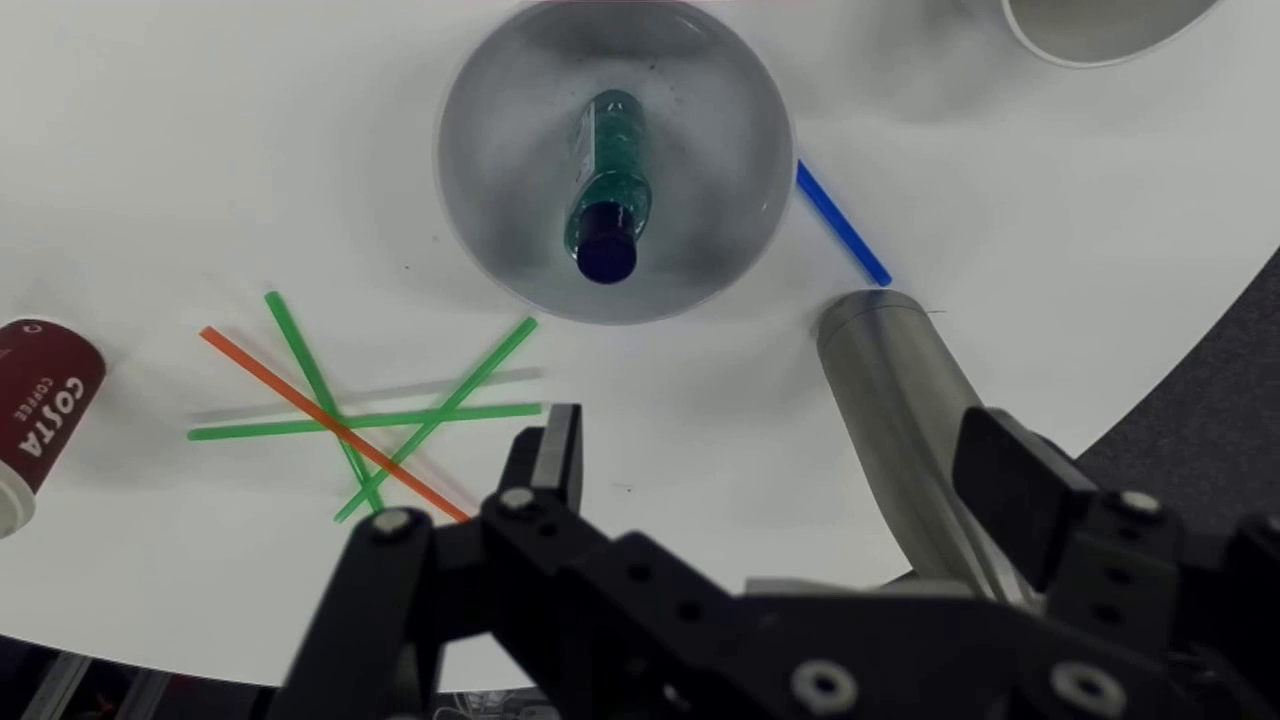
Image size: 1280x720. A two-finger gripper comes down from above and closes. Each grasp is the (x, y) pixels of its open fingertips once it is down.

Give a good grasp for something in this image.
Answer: [[229, 367], [294, 340]]

